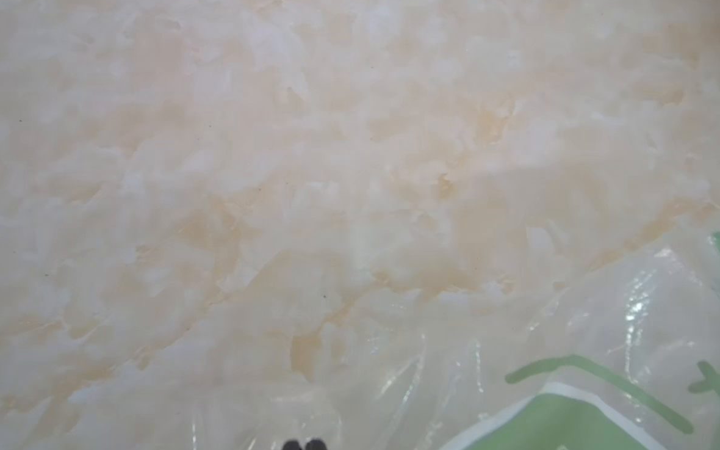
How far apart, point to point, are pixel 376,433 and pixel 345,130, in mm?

151

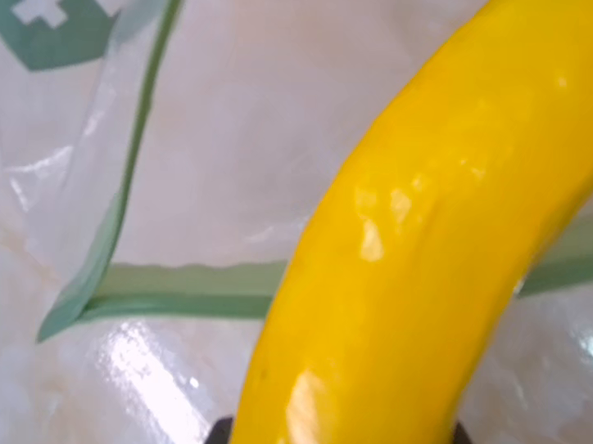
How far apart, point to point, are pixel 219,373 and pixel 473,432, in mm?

67

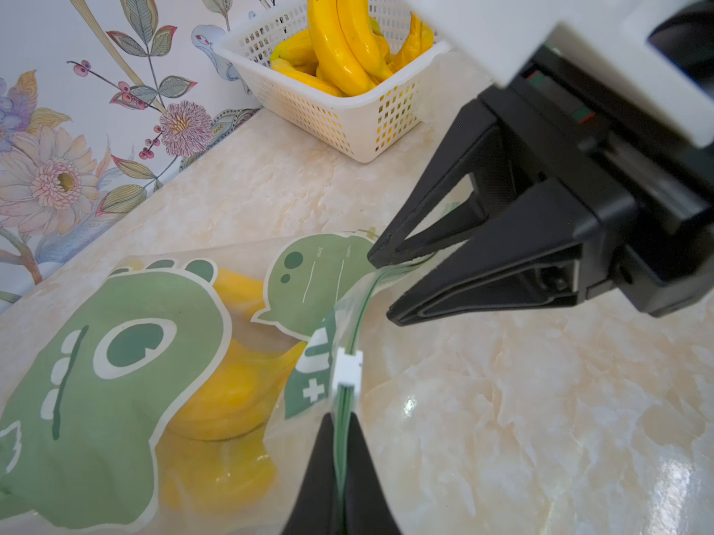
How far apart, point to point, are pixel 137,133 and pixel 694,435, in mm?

646

